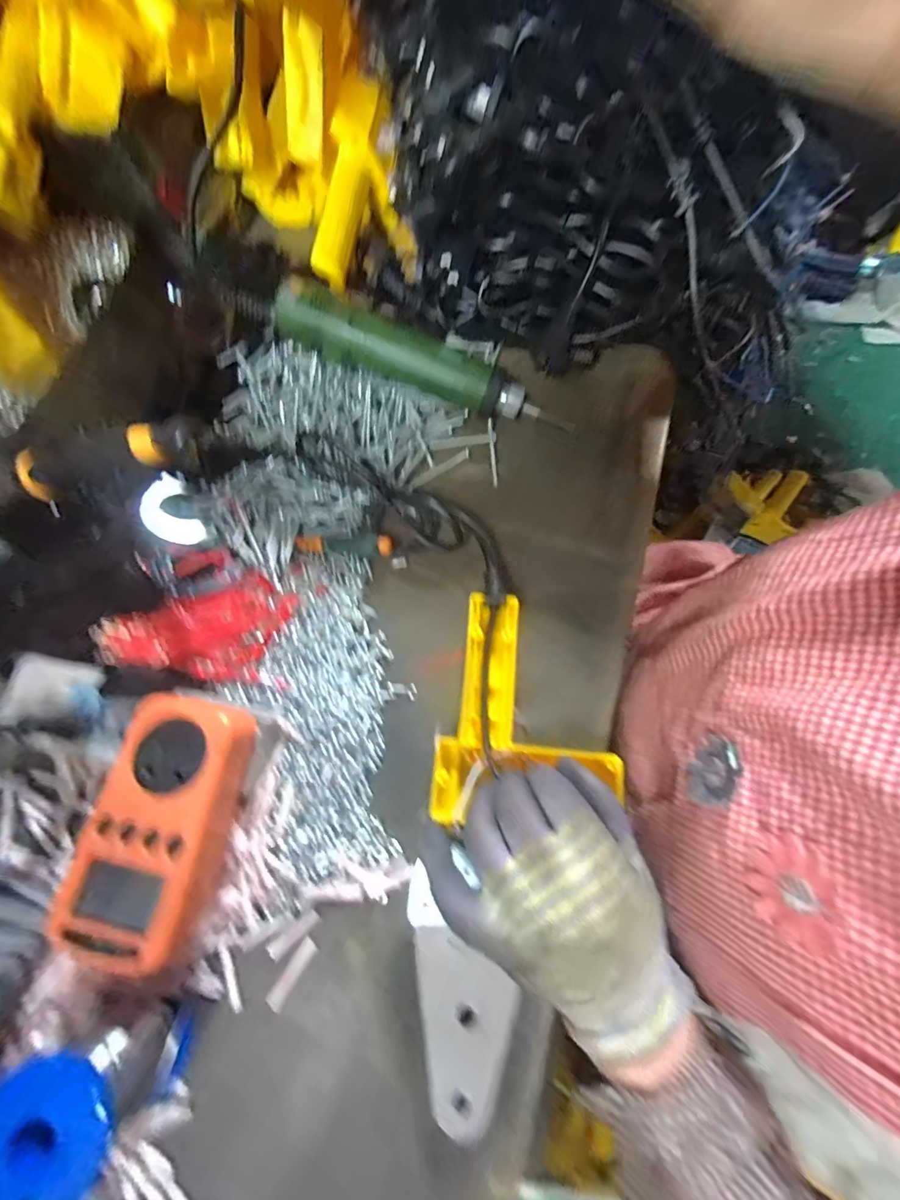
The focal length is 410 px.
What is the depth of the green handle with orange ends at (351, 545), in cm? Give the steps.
Endpoints: (295, 545), (395, 545)
Real span ≈ 7.6 cm
Span in pixels = 395 − 295 = 100 px
Depth = focal length × real span / span in pixels = 410 × 7.6 / 100 = 31.2 cm
